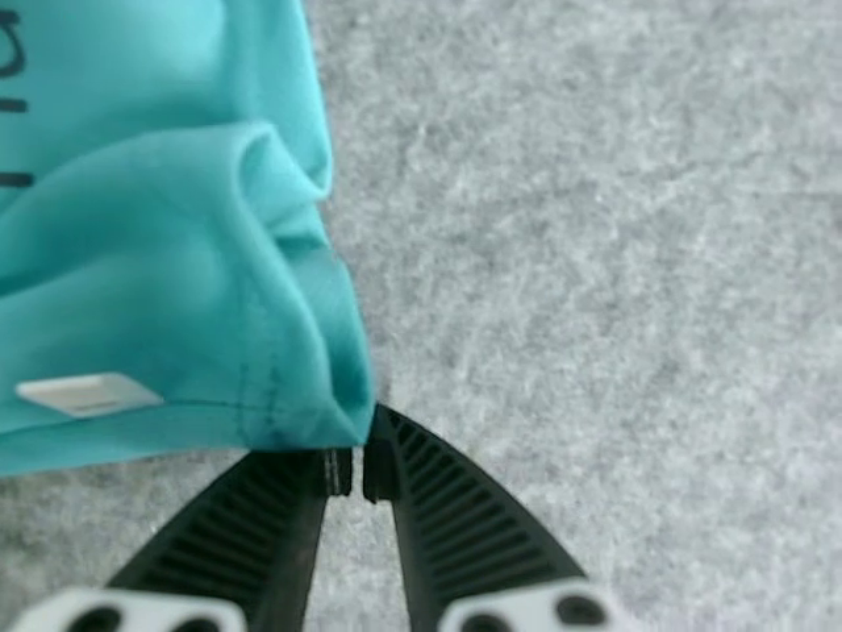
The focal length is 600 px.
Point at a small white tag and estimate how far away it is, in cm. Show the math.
Pixel: (86, 393)
Endpoints: (32, 402), (149, 389)
Size in pixels = √((149 - 32)² + (402 - 389)²) = 118 px
True size ≈ 2.5 cm
Depth = focal length · true size / size in pixels = 600 · 2.5 / 118 = 12.7 cm
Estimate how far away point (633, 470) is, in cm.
13.7
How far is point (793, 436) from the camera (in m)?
0.134
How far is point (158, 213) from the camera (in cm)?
12.1
